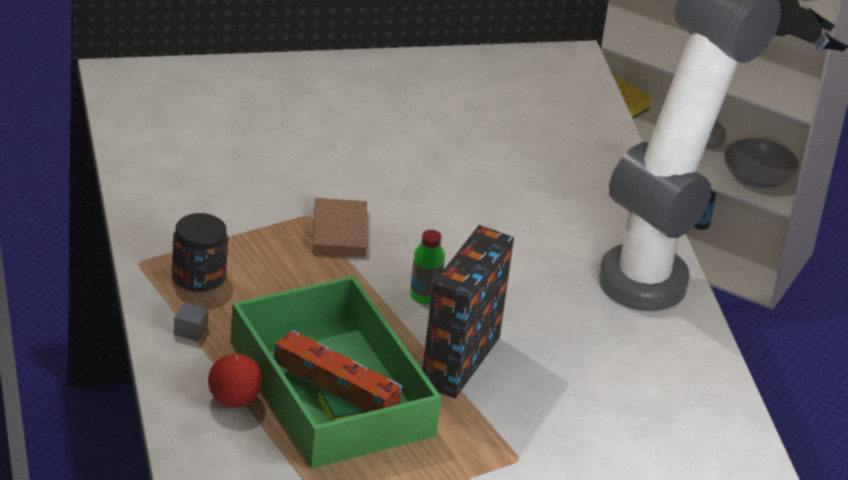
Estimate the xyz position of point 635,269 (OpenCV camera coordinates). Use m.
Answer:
(0.331, 0.046, 4.011)

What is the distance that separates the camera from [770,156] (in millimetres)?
5263

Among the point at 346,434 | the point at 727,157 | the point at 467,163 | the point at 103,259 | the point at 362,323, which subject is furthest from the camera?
the point at 727,157

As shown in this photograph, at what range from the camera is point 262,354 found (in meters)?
3.749

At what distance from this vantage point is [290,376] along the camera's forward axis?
3812 mm

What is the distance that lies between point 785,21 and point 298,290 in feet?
2.860

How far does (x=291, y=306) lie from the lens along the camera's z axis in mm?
3871

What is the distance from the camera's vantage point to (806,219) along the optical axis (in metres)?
5.251

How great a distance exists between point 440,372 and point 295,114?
0.739 meters

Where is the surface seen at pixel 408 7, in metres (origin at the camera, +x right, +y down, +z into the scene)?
(-0.027, -0.408, 4.505)

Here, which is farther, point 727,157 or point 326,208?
point 727,157

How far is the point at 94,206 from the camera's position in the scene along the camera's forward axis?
15.196 ft

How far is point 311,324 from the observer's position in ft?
12.838

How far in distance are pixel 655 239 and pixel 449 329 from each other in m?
0.413

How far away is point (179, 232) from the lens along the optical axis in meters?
3.910

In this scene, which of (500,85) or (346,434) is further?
(500,85)

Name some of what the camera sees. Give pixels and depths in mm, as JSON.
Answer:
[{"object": "box", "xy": [336, 373], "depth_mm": 3733}]

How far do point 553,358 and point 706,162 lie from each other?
4.727 feet
